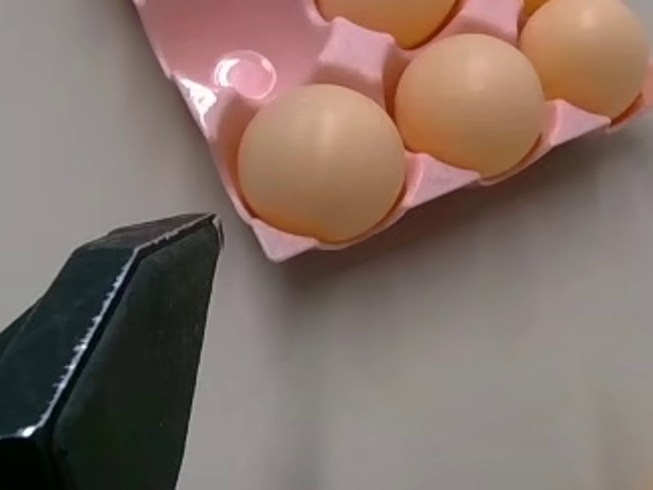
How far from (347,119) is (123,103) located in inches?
3.15

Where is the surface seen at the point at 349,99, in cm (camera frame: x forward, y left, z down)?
(18.9, -0.6, -3.5)

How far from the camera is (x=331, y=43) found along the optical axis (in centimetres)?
20.5

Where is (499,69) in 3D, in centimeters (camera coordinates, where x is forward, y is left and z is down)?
(19.6, -4.4, -4.5)

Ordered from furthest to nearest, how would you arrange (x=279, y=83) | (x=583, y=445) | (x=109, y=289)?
1. (x=279, y=83)
2. (x=583, y=445)
3. (x=109, y=289)

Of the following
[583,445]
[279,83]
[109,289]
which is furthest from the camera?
[279,83]

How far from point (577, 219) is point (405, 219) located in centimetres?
4.9

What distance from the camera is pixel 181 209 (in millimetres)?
215

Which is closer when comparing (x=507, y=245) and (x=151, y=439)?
(x=151, y=439)

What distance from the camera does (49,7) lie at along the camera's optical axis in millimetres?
249

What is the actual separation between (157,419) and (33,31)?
197 mm

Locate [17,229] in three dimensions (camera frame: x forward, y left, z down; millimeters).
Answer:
(208, 77, -4)

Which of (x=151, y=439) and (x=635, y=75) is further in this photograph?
(x=635, y=75)

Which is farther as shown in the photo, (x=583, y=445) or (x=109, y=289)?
(x=583, y=445)

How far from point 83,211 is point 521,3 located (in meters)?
0.135

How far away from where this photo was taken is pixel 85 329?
0.068 metres

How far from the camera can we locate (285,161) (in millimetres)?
182

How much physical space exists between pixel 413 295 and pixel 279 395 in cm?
4.3

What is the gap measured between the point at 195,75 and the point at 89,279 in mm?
144

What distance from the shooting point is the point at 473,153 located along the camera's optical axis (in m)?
0.195

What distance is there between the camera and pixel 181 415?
0.089 m

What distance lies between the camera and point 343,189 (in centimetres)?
18.0

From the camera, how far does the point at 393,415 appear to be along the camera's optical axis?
18.6 cm
